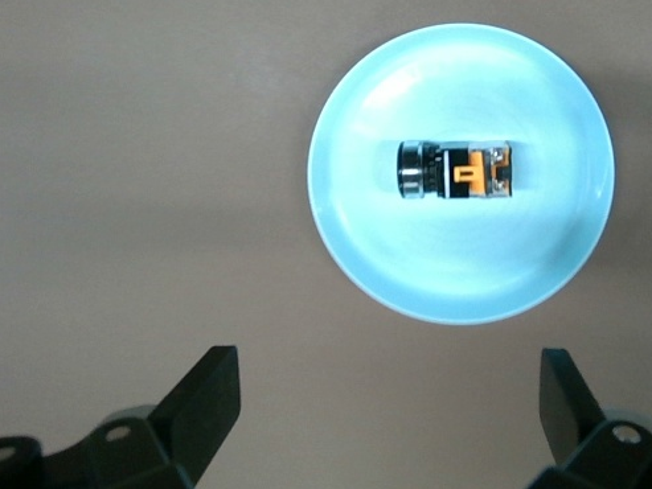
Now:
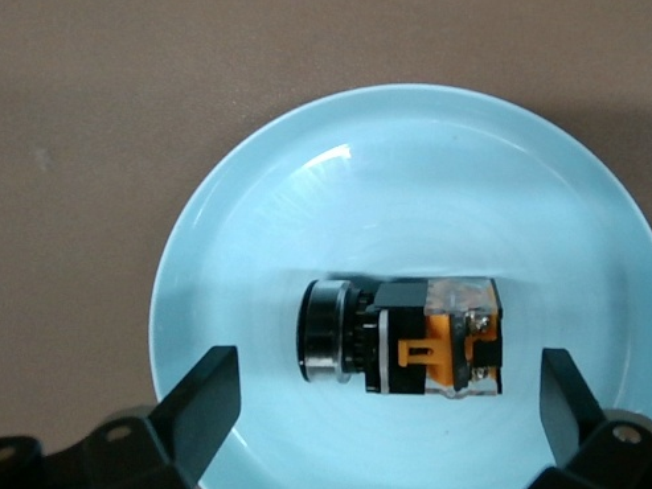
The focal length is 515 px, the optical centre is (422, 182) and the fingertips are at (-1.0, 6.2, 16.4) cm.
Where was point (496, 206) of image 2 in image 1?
[508, 97]
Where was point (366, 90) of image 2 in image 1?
[429, 28]
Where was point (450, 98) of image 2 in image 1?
[479, 32]
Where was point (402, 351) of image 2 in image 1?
[456, 173]
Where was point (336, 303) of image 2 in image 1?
[417, 152]
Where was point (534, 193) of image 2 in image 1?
[531, 88]
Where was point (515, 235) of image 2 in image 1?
[519, 114]
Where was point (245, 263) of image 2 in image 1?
[360, 136]
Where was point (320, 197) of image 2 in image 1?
[402, 95]
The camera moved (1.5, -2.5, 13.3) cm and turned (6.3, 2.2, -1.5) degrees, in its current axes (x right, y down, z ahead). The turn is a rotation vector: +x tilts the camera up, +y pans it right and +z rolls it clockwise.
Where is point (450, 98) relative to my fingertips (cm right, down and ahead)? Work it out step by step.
In image 1: (479, 32)
Lens distortion: small, but the shift is too small to rely on once the turn is undone
Depth ≈ 17.5 cm
Right of the camera = (x - centre x) · depth / focal length = (450 - 422) · 17.5 / 515 = 1.0 cm
Down from the camera = (y - centre y) · depth / focal length = (98 - 182) · 17.5 / 515 = -2.9 cm
Offset = (right, down, depth) - fingertips = (1.0, -2.9, 17.5) - (-1.0, 6.2, 16.4) = (2.0, -9.1, 1.1) cm
If I closed now, would that point be between the fingertips? no
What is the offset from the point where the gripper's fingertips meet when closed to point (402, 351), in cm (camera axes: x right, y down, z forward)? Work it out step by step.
In image 1: (456, 173)
Lens distortion: small
With the camera's turn undone = (456, 173) rotated by (-6.3, -2.2, 1.5) degrees = (436, 230)
Parallax in y = 230 - 351 = -121 px
Pixels from centre = 230 - 182 = 48 px
Depth = (focal length · move down - pixels from centre · move ahead) / parallax = (515 · (-2.5) - 48 · 13.3) / (-121) = (-1287.5 - 638.4) / (-121) = -1925.9 / (-121) = 15.9 cm
Right of the camera = (x - centre x) · depth / focal length = (402 - 422) · 15.9 / 515 = -0.6 cm
Down from the camera = (y - centre y) · depth / focal length = (351 - 182) · 15.9 / 515 = 5.2 cm
Offset = (right, down, depth) - fingertips = (-0.6, 5.2, 15.9) - (-1.0, 6.2, 16.4) = (0.4, -1.0, -0.5) cm
If I closed now, would that point be between the fingertips? yes
